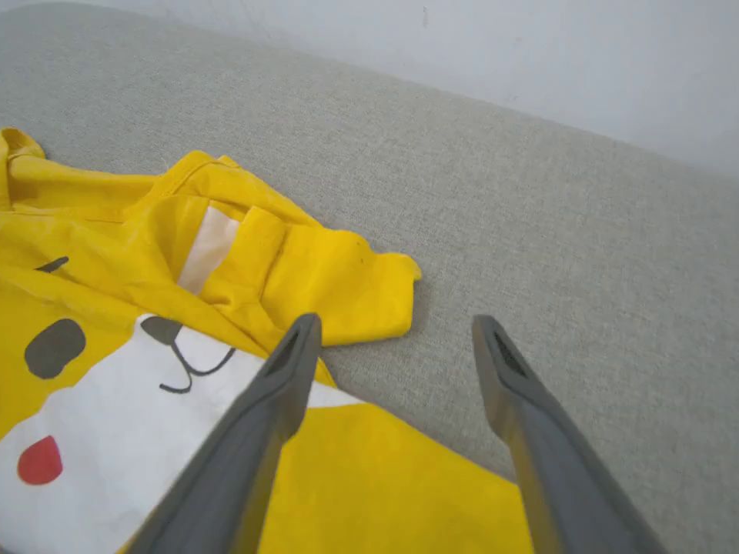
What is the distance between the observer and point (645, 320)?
20.2 centimetres

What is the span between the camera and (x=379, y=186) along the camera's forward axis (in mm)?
257

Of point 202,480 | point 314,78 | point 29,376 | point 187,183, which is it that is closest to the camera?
point 202,480

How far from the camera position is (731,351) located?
0.193 metres

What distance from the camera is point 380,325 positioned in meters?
0.194

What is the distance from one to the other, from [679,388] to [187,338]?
242 mm

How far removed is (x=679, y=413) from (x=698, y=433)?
1.2 centimetres

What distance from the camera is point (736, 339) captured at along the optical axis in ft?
0.646

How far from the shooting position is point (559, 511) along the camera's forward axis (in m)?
0.057

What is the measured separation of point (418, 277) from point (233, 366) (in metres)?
0.103

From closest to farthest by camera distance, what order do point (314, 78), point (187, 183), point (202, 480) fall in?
point (202, 480), point (187, 183), point (314, 78)

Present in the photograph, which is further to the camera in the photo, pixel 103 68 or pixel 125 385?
pixel 103 68

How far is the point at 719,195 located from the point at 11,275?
0.458 metres

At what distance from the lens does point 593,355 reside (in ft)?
0.626

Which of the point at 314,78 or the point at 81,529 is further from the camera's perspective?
the point at 314,78

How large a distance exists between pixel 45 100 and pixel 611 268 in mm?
453

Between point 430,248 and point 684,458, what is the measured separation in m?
0.164

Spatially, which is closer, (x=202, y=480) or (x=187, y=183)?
(x=202, y=480)

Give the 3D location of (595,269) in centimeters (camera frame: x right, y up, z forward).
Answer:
(13.7, 0.4, 22.1)

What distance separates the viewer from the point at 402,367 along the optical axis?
189 millimetres

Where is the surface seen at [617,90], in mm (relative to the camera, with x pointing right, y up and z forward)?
(268, 202, 386)

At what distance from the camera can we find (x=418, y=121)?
0.992ft

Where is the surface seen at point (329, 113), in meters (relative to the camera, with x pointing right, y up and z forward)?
(-0.032, 0.131, 0.306)
